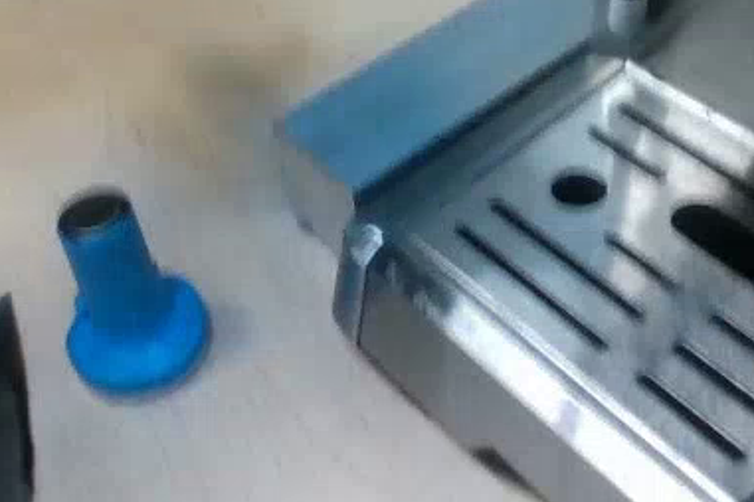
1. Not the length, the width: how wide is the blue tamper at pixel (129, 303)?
4.5 cm
